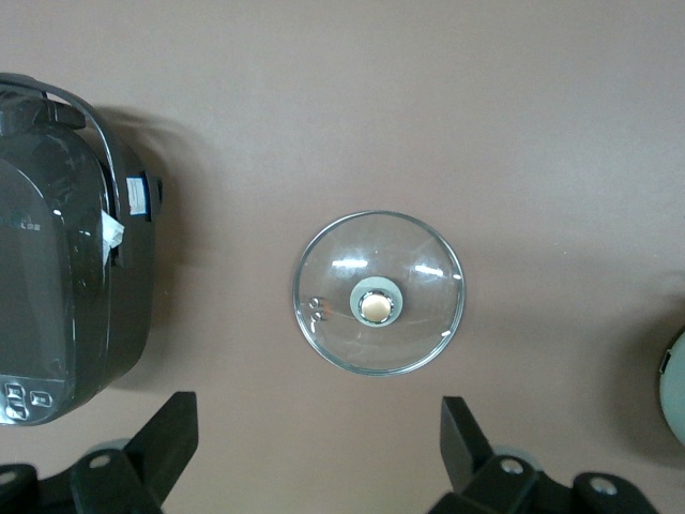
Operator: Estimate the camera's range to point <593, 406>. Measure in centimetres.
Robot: I'd estimate 59.5 cm.
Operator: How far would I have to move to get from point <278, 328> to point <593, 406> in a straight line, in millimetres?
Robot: It's about 471 mm.
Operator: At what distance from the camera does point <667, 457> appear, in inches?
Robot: Approximately 23.6 in.
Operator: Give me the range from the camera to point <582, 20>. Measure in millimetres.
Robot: Estimated at 517 mm.
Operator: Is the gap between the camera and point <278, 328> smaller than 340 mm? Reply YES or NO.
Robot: NO
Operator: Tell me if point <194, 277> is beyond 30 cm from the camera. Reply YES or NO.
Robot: YES
